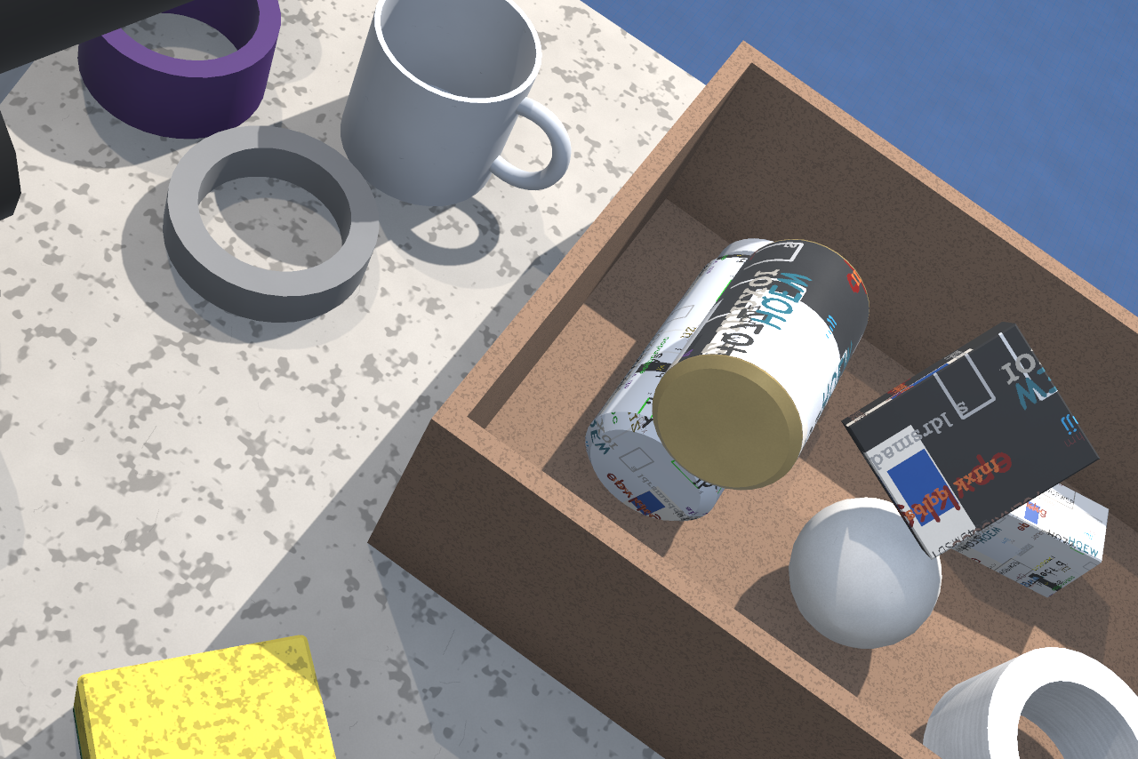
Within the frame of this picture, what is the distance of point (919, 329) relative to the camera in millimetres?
820

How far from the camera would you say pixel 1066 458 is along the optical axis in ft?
2.156

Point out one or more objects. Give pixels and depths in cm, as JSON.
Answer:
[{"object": "ball", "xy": [862, 574], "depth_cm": 68.1}]

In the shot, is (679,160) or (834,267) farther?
(679,160)

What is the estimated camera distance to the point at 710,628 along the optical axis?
58.4 cm

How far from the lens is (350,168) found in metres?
0.759

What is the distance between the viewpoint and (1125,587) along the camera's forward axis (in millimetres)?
815

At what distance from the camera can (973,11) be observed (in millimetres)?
2195

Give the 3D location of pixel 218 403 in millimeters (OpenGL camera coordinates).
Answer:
(-165, -11, -693)

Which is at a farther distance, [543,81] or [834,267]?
[543,81]

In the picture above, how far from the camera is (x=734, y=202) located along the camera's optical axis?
82.6cm

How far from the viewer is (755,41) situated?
78.65 inches

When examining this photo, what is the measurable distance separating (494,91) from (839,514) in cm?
30.2

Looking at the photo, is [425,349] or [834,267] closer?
[834,267]

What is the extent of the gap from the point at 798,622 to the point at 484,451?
22.9cm

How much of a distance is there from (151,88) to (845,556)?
16.09 inches

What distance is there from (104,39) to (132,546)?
0.254m

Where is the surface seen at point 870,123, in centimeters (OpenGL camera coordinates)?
(40.9, 34.6, -198.9)
